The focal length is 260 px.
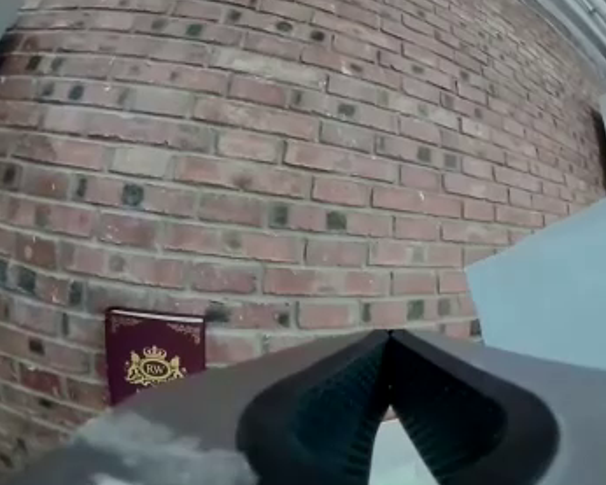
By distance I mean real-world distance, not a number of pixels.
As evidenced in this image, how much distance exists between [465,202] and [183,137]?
615 millimetres

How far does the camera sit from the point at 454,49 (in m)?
0.549

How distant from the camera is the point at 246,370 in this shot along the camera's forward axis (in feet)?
0.276

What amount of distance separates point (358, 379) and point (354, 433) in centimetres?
2.2

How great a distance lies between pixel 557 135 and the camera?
624 mm

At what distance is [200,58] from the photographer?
45.3 cm

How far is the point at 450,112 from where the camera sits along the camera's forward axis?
54.1cm

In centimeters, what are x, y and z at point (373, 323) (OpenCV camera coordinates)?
(13.1, 16.0, 50.2)

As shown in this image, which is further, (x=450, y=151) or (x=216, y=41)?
(x=450, y=151)

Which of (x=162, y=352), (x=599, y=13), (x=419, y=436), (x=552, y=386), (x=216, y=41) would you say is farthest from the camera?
(x=599, y=13)

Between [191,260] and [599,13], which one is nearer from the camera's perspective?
[191,260]

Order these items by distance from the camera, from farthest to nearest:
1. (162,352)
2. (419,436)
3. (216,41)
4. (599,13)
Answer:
1. (599,13)
2. (216,41)
3. (162,352)
4. (419,436)

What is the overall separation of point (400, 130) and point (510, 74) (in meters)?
0.573

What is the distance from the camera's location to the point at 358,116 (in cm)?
50.2

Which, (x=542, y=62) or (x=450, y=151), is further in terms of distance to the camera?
(x=542, y=62)

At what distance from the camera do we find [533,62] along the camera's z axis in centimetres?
61.9

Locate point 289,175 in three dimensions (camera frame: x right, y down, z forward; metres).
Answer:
(-0.027, -0.120, 0.480)

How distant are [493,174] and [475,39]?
48.7cm

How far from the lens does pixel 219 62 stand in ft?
1.506

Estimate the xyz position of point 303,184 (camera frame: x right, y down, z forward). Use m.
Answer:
(-0.001, -0.105, 0.484)

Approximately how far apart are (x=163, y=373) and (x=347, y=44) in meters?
0.727

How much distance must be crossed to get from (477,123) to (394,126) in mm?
275

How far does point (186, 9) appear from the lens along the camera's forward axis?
0.444 m
